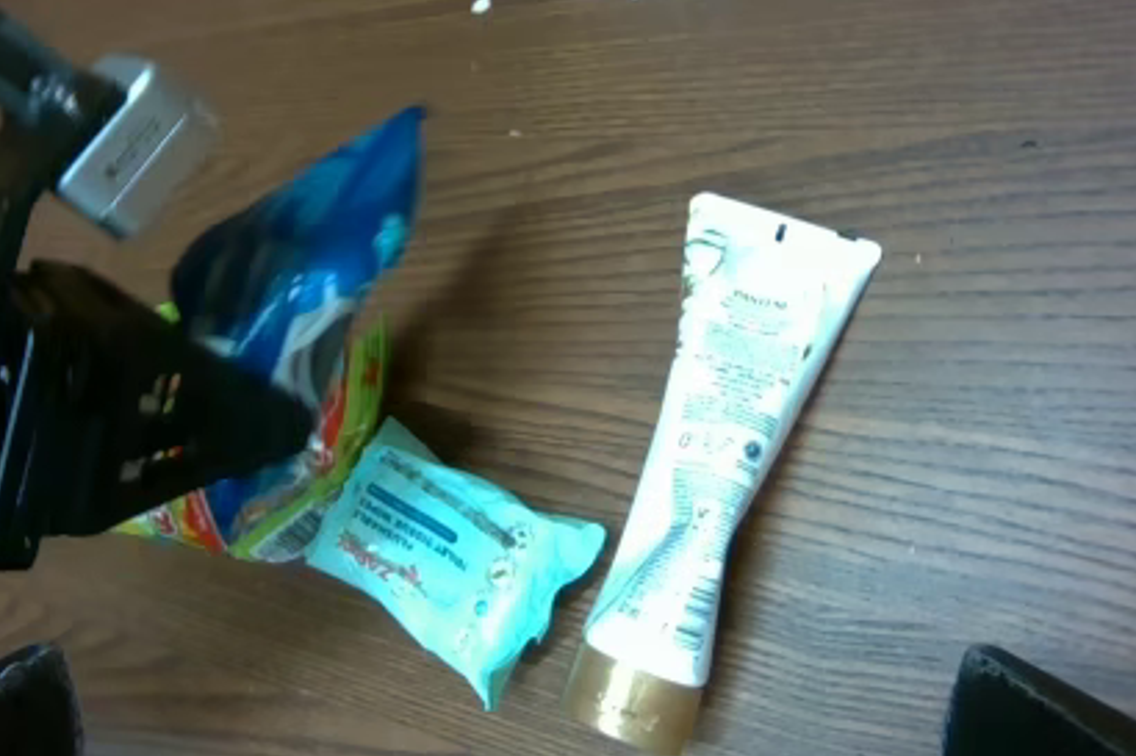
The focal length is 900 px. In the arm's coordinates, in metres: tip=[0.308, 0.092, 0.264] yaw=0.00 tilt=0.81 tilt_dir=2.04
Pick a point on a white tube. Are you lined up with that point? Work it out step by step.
White tube: pixel (777, 272)
Spot straight below the gripper: (825, 639)
Error right in the image ≈ -0.004 m
Error up in the image ≈ 0.139 m
Image right, in the arm's axes = (cos(yaw), sin(yaw)) = (cos(0.00), sin(0.00)) = (1.000, 0.000)
Image up, in the arm's axes = (-sin(yaw), cos(yaw)) = (0.000, 1.000)
Move = error right · image right + error up · image up = -0.004 · (1.000, 0.000) + 0.139 · (0.000, 1.000) = (-0.004, 0.139) m
Goal = tip + move = (0.308, 0.092) + (-0.004, 0.139) = (0.304, 0.231) m
Length of the move = √((-0.004)² + 0.139²) = 0.139 m
Lined up (within 0.02 m)? 0.139 ≥ 0.02, so no
